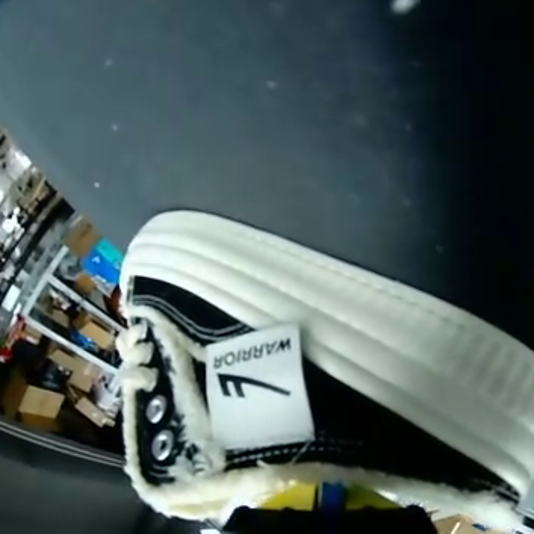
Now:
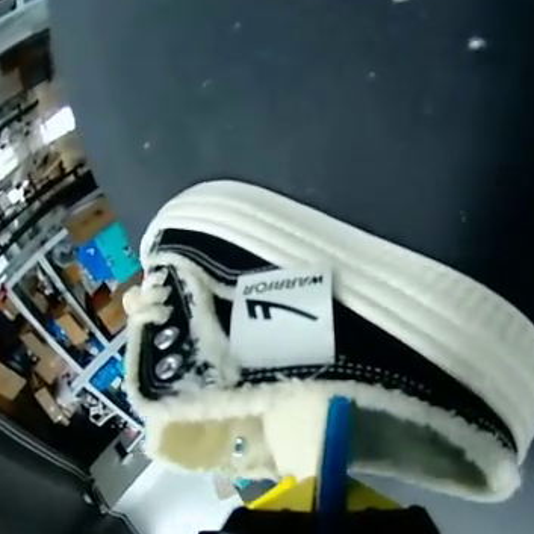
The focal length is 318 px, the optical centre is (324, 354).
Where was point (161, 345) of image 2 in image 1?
[153, 419]
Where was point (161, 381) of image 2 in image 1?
[158, 464]
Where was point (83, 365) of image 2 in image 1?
[117, 365]
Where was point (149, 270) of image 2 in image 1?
[130, 320]
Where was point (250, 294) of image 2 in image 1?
[220, 367]
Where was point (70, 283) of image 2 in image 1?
[85, 292]
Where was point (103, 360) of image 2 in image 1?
hidden
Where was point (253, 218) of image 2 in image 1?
[212, 265]
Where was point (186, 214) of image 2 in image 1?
[152, 259]
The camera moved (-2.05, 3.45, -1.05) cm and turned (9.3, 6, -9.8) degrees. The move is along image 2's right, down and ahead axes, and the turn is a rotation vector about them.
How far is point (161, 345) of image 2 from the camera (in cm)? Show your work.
In image 1: (153, 419)
Lens distortion: too large to triangulate
Depth ≈ 11.2 cm
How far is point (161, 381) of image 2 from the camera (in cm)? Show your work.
In image 1: (158, 464)
Lens distortion: too large to triangulate
Depth ≈ 9.8 cm
